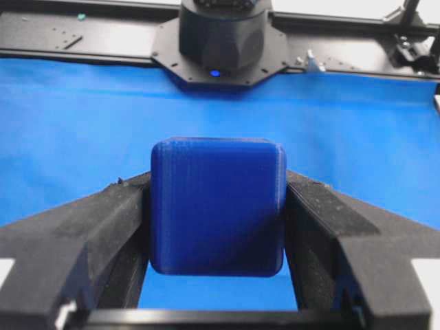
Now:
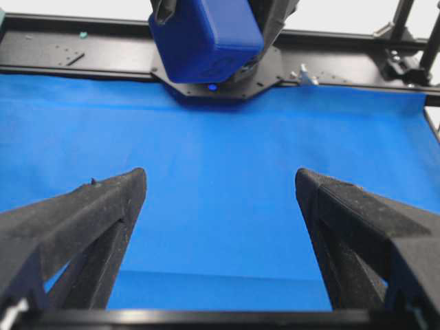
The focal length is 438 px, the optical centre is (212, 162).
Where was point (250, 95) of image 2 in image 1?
[254, 82]
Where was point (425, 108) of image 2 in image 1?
[436, 97]
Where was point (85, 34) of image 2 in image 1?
[83, 16]
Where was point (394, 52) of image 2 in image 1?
[404, 38]
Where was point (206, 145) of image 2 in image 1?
[208, 134]
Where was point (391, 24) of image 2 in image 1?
[401, 8]
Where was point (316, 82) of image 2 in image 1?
[323, 69]
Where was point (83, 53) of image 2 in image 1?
[81, 37]
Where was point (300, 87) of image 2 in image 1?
[306, 74]
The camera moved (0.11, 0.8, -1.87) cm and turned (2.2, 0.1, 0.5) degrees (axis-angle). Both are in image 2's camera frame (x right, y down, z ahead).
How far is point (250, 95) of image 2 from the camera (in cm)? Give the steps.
Same point in image 1: (254, 82)
Lens distortion: small
Without the rotation = (254, 82) rotated by (-2.2, -0.1, -0.5) degrees = (252, 99)
Parallax in y = 99 - 95 = 4 px, too small to triangulate
Estimated depth ≈ 59.3 cm
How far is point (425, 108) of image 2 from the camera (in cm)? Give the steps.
Same point in image 1: (436, 97)
Lens distortion: small
Without the rotation = (436, 97) rotated by (-2.2, -0.1, -0.5) degrees = (433, 112)
Parallax in x = 433 - 425 = 8 px, too small to triangulate
Estimated depth ≈ 63.5 cm
